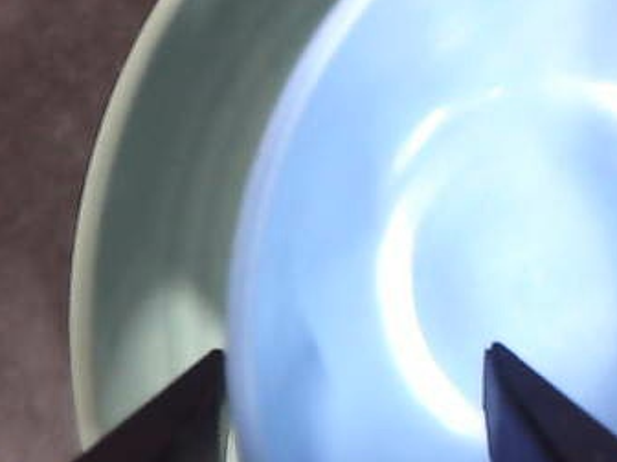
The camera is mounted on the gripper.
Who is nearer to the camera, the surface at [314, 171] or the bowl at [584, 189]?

surface at [314, 171]

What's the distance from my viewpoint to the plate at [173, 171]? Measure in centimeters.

14.5

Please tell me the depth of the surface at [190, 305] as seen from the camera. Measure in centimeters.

15.1

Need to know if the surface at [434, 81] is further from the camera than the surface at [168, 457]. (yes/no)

yes

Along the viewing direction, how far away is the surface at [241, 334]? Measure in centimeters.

10.3

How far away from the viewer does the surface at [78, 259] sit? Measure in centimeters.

13.1

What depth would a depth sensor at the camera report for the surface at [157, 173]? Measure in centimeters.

14.1

